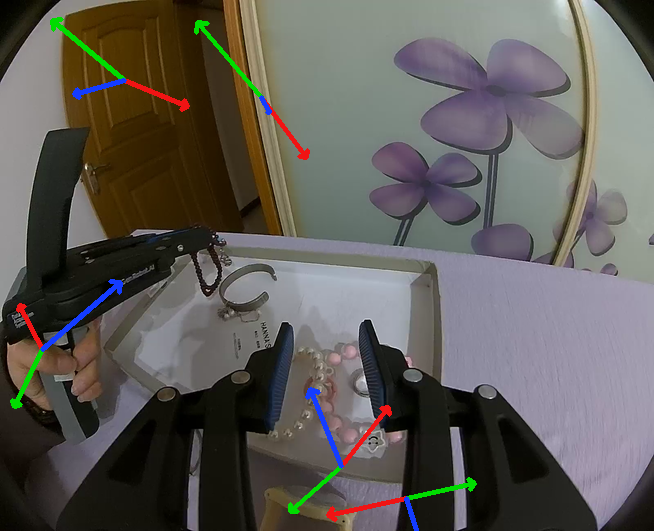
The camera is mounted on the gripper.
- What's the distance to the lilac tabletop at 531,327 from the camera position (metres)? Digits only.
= 0.172
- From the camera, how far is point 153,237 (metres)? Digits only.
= 0.167
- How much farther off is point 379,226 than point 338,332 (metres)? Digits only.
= 0.456
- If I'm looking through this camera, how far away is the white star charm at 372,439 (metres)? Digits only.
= 0.126
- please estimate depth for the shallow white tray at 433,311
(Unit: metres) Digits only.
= 0.192
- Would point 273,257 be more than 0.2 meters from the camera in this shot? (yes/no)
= Yes.
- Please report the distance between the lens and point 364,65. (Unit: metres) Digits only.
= 0.414
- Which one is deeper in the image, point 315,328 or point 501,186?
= point 501,186
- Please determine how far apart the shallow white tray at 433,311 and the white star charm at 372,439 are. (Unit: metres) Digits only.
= 0.113
